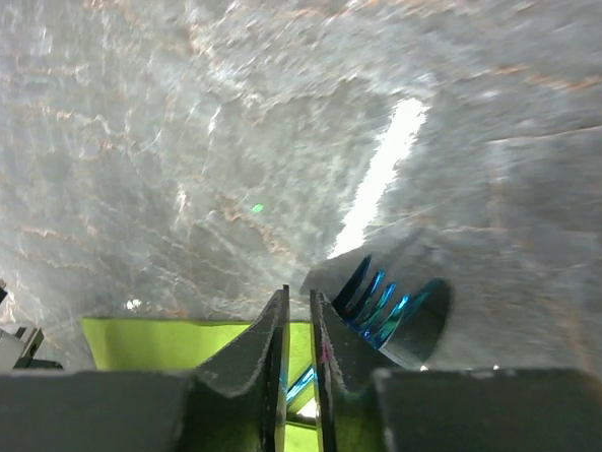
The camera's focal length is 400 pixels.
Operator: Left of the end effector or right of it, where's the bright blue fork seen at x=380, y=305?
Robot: right
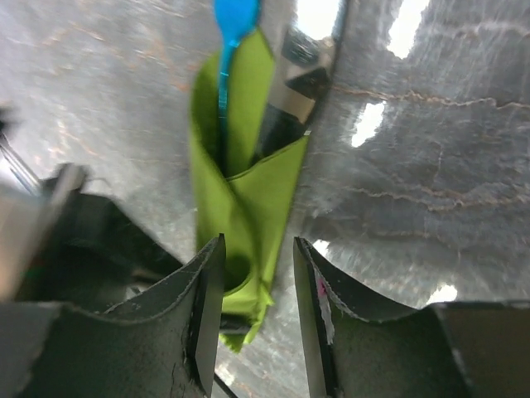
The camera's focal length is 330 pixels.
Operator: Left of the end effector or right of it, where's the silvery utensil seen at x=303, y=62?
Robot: right
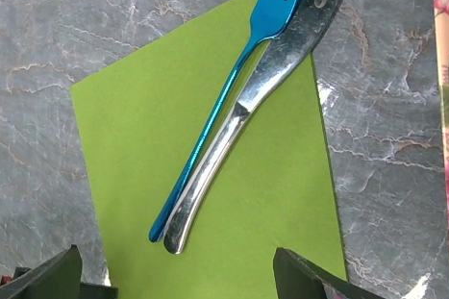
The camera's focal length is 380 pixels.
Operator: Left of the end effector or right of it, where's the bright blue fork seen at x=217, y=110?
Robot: right
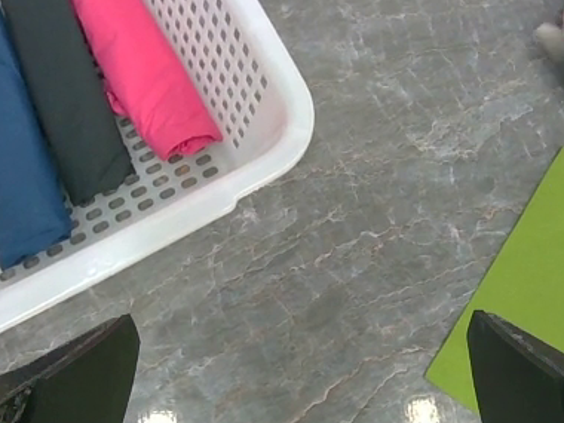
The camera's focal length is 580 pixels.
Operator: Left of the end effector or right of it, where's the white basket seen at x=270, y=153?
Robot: left
